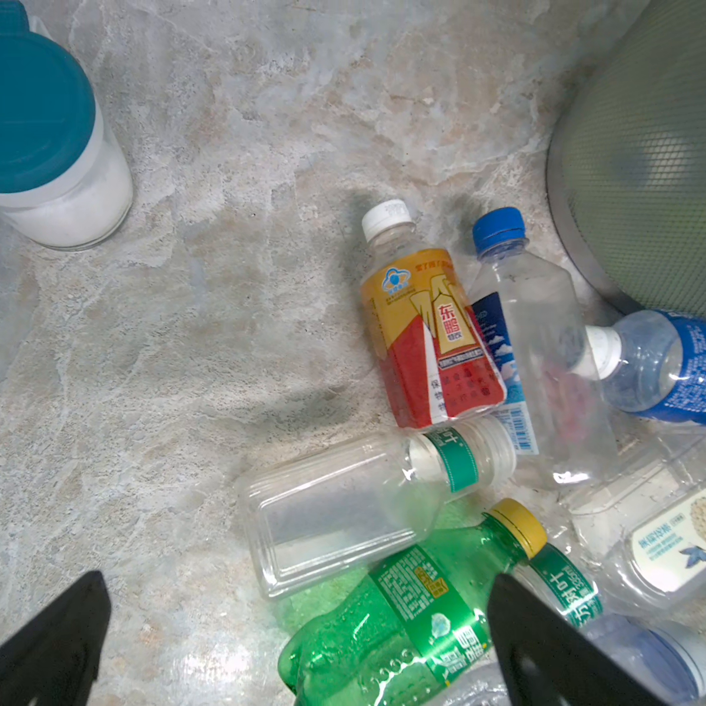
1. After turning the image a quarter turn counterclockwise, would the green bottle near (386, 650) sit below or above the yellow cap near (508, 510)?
Below
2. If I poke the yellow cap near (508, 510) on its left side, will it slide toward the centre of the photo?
No
